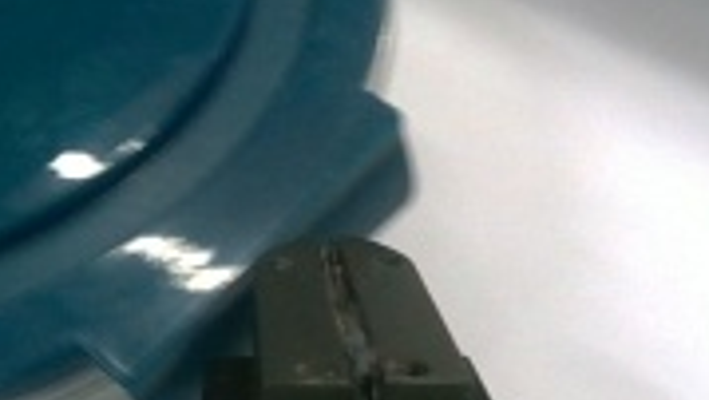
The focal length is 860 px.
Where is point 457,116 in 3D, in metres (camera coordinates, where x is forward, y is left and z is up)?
(0.204, -0.023, 0.019)

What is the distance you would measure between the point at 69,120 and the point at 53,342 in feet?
0.142

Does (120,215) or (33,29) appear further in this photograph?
(33,29)

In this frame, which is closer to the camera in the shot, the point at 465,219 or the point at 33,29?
the point at 33,29

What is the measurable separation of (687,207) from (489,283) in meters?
0.046

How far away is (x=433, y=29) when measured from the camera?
8.66 inches

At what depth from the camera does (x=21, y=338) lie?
0.314 ft

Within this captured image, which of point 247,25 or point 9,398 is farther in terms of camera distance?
point 247,25

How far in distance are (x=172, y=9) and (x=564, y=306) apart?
0.096m

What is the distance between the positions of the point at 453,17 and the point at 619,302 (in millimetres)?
85

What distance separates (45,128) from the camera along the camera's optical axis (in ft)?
0.398

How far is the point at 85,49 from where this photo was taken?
0.426ft

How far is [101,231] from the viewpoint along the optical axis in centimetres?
9.6

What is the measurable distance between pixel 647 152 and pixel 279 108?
0.357ft

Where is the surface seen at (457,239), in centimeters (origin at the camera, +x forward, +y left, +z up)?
(18.6, -2.1, -0.9)

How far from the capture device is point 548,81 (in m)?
0.210

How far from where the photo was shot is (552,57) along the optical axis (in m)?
0.214

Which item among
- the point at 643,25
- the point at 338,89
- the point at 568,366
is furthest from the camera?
the point at 643,25

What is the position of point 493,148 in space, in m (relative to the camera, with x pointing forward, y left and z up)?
(0.199, -0.030, 0.011)

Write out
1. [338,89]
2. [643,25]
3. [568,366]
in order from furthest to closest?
1. [643,25]
2. [568,366]
3. [338,89]

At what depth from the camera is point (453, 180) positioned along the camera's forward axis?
0.638ft

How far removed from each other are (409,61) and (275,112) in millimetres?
102

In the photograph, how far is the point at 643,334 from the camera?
0.568ft
